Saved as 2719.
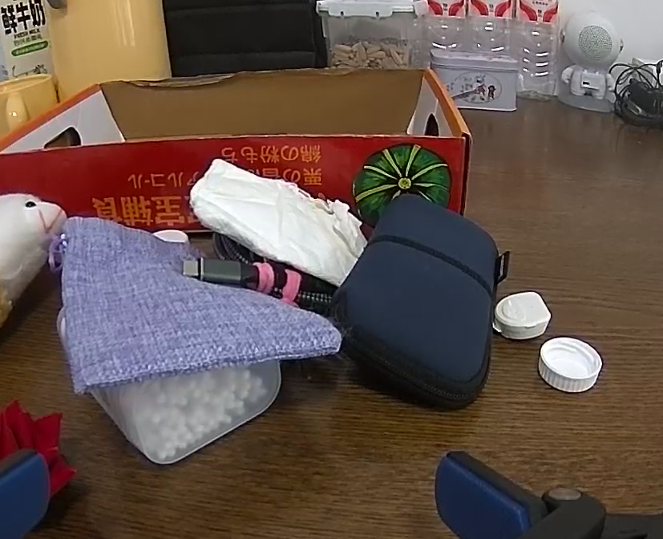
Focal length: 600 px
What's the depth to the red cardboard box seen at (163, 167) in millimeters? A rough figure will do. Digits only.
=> 353
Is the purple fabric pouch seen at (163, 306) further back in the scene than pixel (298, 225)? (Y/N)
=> N
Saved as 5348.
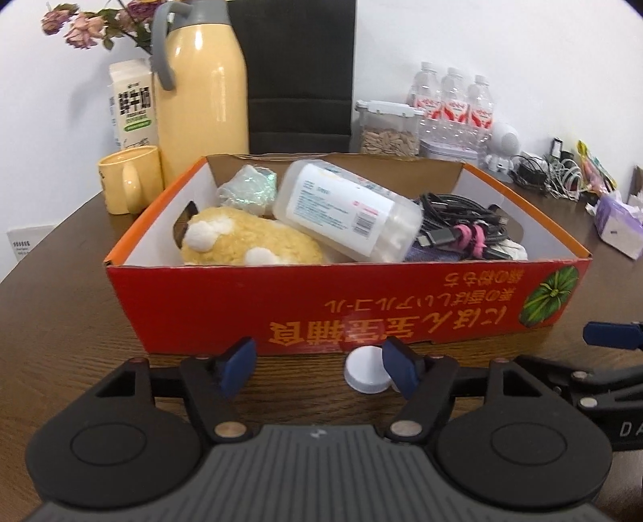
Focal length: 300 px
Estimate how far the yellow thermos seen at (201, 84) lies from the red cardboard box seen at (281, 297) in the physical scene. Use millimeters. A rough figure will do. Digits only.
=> 327
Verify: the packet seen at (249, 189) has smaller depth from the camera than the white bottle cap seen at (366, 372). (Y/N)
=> N
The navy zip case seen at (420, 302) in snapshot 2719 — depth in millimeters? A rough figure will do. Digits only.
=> 251
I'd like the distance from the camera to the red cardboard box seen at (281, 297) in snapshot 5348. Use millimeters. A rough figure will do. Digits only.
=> 145
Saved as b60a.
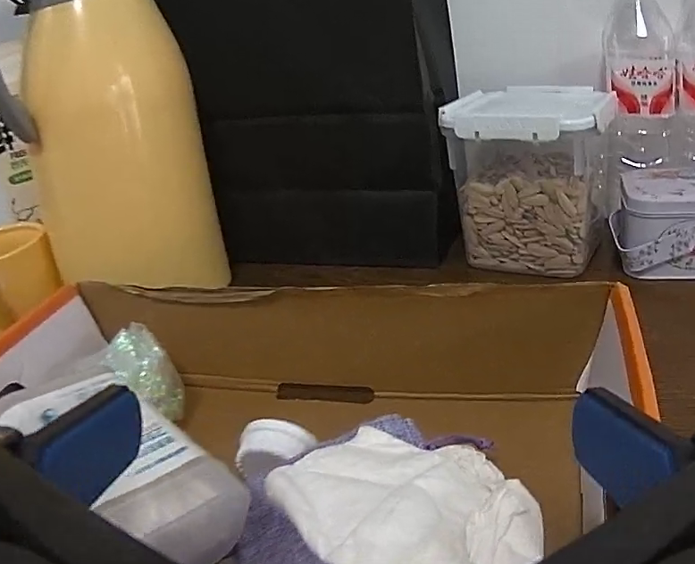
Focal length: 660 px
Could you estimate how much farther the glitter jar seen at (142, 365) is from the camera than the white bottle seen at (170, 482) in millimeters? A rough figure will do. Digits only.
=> 119
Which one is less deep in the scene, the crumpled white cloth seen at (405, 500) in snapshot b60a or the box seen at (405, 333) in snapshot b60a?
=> crumpled white cloth
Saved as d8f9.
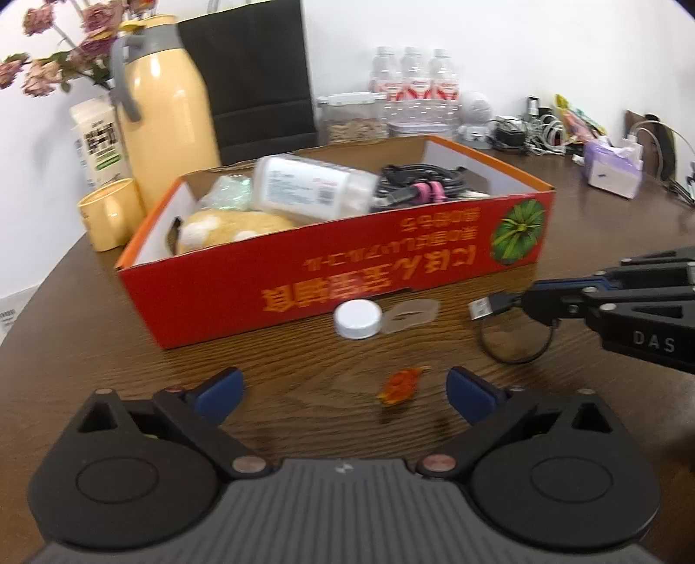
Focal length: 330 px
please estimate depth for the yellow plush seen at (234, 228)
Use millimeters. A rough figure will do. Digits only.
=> 207
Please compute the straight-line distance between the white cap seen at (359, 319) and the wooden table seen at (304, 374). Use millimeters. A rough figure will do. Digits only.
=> 49
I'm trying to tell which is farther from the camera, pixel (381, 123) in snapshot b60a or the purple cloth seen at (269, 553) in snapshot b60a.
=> pixel (381, 123) in snapshot b60a
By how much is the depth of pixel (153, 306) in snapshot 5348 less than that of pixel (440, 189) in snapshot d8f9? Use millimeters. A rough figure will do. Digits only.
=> 98
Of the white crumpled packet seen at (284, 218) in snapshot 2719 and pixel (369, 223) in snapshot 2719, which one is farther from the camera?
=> pixel (369, 223) in snapshot 2719
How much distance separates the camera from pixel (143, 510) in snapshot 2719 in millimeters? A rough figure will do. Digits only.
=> 195
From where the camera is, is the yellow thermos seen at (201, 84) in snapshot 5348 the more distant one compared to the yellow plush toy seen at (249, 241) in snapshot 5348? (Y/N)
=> Y
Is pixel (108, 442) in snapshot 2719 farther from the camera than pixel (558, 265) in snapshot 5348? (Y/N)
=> Y
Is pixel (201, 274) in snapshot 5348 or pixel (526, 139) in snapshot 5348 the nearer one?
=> pixel (201, 274) in snapshot 5348
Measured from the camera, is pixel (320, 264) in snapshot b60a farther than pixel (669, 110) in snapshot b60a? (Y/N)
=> Y
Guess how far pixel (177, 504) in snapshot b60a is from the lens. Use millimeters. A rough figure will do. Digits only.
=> 203
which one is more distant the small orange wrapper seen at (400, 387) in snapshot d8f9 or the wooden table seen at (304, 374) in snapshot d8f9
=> wooden table
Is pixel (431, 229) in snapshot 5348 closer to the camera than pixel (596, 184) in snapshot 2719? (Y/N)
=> Y
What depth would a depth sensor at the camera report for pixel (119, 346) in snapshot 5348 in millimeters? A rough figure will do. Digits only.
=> 172
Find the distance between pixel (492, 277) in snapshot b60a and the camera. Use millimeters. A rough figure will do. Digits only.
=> 498
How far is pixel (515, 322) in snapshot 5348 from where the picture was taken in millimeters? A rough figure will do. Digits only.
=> 184
